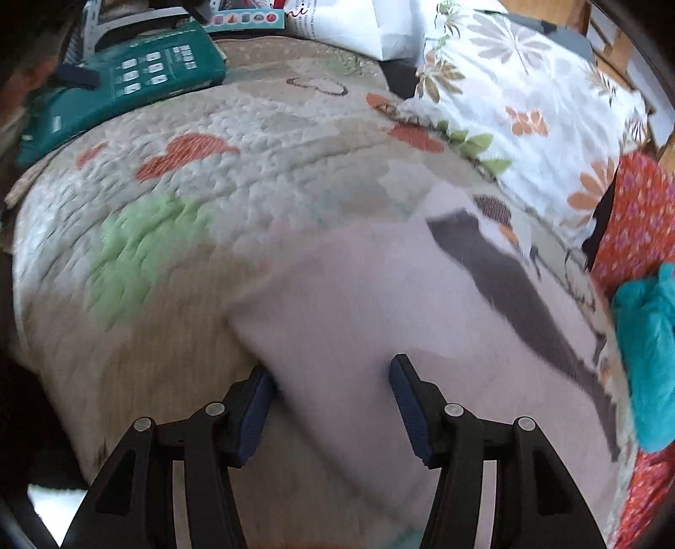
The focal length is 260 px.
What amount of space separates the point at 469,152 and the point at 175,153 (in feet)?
1.337

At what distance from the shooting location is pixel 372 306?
13.5cm

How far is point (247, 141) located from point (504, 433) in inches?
11.16

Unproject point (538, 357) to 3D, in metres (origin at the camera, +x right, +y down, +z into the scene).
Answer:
(0.147, 0.048, 0.139)

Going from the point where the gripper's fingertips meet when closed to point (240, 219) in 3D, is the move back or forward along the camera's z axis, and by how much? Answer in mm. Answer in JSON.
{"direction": "forward", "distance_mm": 37}

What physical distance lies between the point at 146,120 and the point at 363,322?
1.082ft

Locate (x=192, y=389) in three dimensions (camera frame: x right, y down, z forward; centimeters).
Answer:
(-6.8, 4.8, 10.5)

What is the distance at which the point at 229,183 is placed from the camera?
0.593ft

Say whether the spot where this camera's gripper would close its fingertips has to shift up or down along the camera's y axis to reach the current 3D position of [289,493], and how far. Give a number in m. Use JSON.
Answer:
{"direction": "down", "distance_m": 0.057}

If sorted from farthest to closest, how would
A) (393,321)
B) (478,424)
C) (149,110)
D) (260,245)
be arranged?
(149,110) > (260,245) > (393,321) > (478,424)

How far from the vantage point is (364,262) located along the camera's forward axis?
0.151m

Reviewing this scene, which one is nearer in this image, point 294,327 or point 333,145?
point 294,327

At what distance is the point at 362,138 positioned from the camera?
28.2 centimetres

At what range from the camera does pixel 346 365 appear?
11.8cm

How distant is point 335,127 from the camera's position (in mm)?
273

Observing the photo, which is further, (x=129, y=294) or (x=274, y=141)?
(x=274, y=141)

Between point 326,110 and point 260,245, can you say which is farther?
point 326,110

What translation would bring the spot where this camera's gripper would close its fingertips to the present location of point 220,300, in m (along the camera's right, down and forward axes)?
(-0.063, -0.031, 0.003)

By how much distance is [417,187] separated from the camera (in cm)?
26.3

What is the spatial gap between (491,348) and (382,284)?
8.2 centimetres

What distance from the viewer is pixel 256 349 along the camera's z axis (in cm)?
12.0

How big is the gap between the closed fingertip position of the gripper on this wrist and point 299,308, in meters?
0.033

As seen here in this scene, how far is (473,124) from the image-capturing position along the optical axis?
0.314m

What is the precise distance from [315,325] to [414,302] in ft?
0.187

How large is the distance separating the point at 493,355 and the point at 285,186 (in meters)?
0.199

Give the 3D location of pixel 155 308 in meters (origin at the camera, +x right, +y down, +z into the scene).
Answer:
(-0.096, 0.010, 0.117)

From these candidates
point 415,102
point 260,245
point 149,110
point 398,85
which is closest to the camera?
point 260,245
